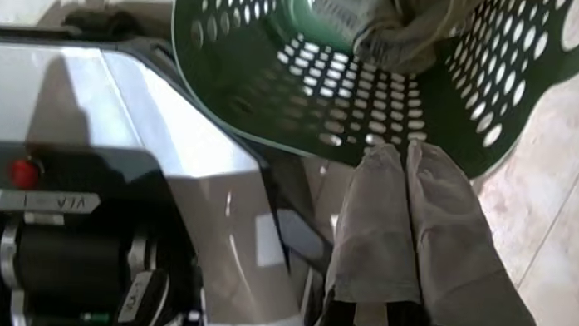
<question>Depth of the point at (214, 160) from the viewer?
1) 0.511 m 2) 2.254 m 3) 1.074 m</question>
<answer>1</answer>
<question>The point at (563, 288) or the point at (104, 204): which one is farther away from the camera?
1) the point at (563, 288) 2) the point at (104, 204)</question>
<answer>1</answer>
<question>What's the z-distance of the point at (456, 56) from the camera?
1) 1.174 m 2) 0.557 m</question>
<answer>2</answer>
<question>How far is the point at (244, 264) from where the picture was taken?
1) 1.000 m 2) 3.307 m 3) 0.550 m 4) 1.819 m</question>
<answer>3</answer>
<question>Please tell me the depth of the point at (549, 10) as seen from the camera.
1) 0.819 m 2) 0.198 m 3) 0.403 m 4) 1.667 m</question>
<answer>3</answer>
<question>I want to know how far the point at (70, 56) is from the camera.
1) 0.246 m 2) 0.493 m</question>
<answer>2</answer>
